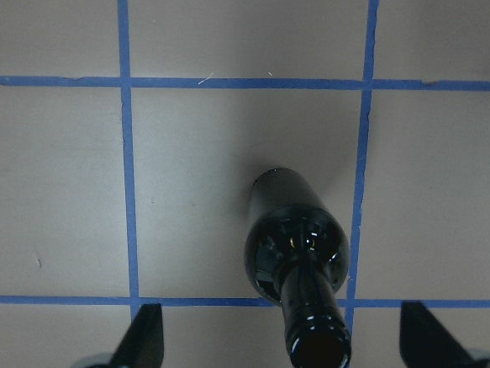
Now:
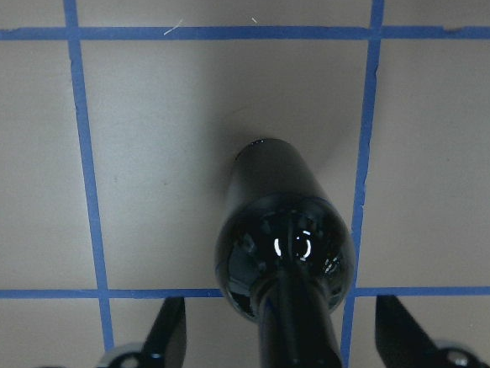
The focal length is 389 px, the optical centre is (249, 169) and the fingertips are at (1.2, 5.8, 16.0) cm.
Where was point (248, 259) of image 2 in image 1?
[270, 254]
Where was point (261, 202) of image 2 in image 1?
[278, 212]
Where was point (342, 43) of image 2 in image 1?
[340, 92]
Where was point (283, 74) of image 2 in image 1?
[293, 116]
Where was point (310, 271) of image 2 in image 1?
[317, 259]
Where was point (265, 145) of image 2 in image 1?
[278, 172]
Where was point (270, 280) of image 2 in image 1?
[287, 264]
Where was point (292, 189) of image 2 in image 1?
[301, 202]
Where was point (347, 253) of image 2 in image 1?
[344, 252]
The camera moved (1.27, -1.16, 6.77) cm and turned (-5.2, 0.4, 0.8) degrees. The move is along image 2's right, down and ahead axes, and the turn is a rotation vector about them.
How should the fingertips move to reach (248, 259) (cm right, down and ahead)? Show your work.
Match in image 1: (270, 254)
Lens distortion: small
Corrected for the turn = (270, 254) rotated by (5.2, -0.4, -0.8) degrees = (268, 217)
Shift in y = 217 - 259 = -42 px
Pixels from centre = 217 - 169 = 48 px
Depth = (focal length · move down - pixels from centre · move ahead) / shift = (389 · (-1.16) - 48 · 6.77) / (-42) = (-451.24 - 324.96) / (-42) = -776.2 / (-42) = 18.5 cm
Right of the camera = (x - centre x) · depth / focal length = (248 - 249) · 18.5 / 389 = 0.0 cm
Down from the camera = (y - centre y) · depth / focal length = (259 - 169) · 18.5 / 389 = 4.3 cm
From the fingertips = (right, down, depth) - fingertips = (0.0, 4.3, 18.5) - (1.2, 5.8, 16.0) = (-1.2, -1.5, 2.5) cm
Between the fingers? no
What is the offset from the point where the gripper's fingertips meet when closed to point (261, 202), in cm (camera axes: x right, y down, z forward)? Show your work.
Match in image 1: (278, 212)
Lens distortion: small
Corrected for the turn = (278, 212) rotated by (5.2, -0.4, -0.8) degrees = (275, 176)
Shift in y = 176 - 202 = -26 px
Pixels from centre = 176 - 169 = 7 px
Depth = (focal length · move down - pixels from centre · move ahead) / shift = (389 · (-1.16) - 7 · 6.77) / (-26) = (-451.24 - 47.39) / (-26) = -498.63 / (-26) = 19.2 cm
Right of the camera = (x - centre x) · depth / focal length = (261 - 249) · 19.2 / 389 = 0.6 cm
Down from the camera = (y - centre y) · depth / focal length = (202 - 169) · 19.2 / 389 = 1.6 cm
From the fingertips = (right, down, depth) - fingertips = (0.6, 1.6, 19.2) - (1.2, 5.8, 16.0) = (-0.6, -4.2, 3.2) cm
Between the fingers? no
